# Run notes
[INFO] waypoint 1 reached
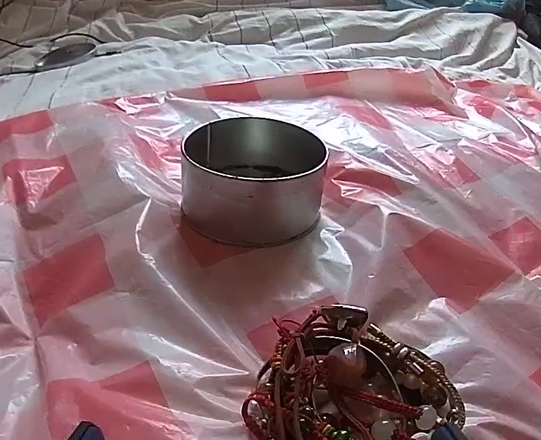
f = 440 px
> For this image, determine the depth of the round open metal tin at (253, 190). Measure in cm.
25.5 cm
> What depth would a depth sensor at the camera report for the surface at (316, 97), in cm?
48.4 cm
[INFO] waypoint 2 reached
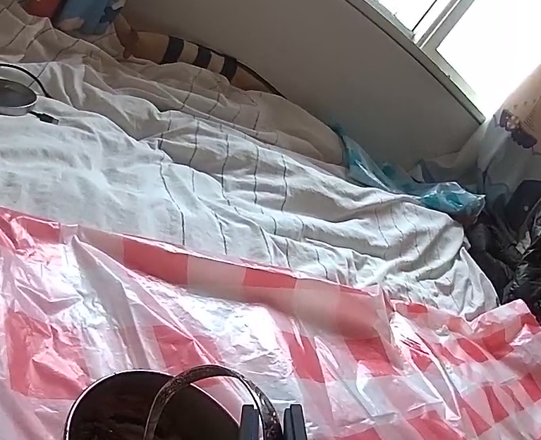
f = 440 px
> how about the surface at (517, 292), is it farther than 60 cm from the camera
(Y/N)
Y
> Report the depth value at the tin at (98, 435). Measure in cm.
17.5 cm
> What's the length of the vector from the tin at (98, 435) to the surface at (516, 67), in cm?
164.9 cm
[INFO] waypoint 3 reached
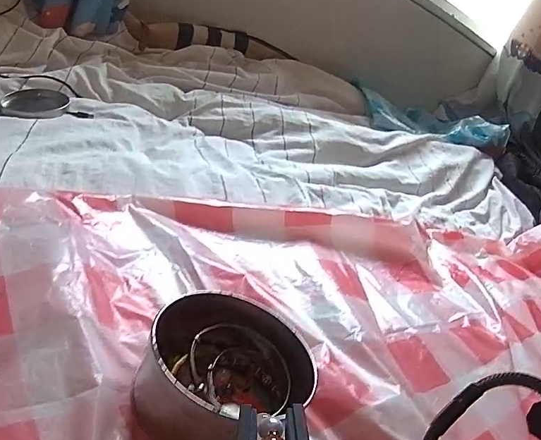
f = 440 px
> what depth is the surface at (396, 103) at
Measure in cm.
132.4 cm
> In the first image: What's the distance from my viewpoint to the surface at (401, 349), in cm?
18.6 cm
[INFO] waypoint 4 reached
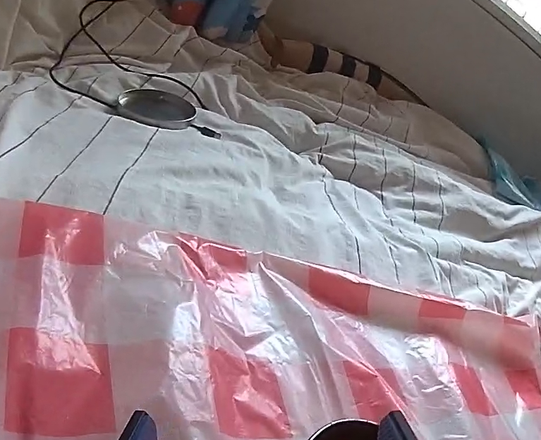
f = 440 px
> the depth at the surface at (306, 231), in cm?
41.7 cm
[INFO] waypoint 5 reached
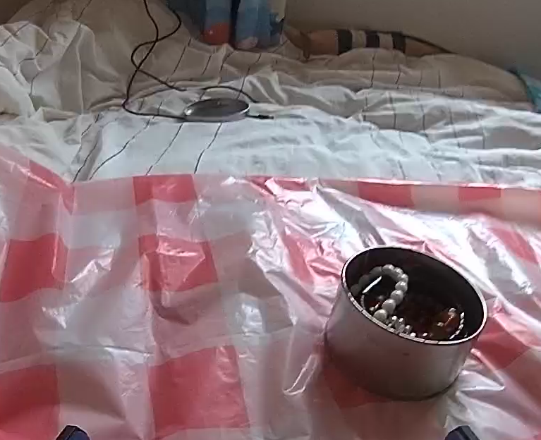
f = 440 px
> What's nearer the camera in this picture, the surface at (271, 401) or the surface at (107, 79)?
the surface at (271, 401)
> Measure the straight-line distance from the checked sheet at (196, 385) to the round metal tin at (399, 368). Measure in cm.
11.7 cm
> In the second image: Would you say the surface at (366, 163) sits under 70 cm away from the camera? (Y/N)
N
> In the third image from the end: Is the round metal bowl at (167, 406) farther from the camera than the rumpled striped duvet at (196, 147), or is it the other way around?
the rumpled striped duvet
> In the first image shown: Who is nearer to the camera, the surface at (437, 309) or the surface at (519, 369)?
the surface at (519, 369)
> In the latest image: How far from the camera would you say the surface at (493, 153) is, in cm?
63.1 cm
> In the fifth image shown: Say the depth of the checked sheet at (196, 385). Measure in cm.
23.2 cm
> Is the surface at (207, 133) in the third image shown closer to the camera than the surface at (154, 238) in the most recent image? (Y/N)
N
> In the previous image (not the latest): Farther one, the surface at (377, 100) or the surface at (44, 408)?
the surface at (377, 100)
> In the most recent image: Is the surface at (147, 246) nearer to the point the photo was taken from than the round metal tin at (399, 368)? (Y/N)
N
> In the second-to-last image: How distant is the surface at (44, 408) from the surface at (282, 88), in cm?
68.3 cm
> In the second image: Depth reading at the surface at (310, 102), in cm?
116.8 cm
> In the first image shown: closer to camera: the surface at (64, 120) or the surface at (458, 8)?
the surface at (64, 120)
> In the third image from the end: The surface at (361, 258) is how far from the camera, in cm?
47.4 cm
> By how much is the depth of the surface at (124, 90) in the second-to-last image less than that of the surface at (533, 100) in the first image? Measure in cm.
12.8 cm
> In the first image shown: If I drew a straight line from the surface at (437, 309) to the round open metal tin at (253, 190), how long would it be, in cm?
12.8 cm
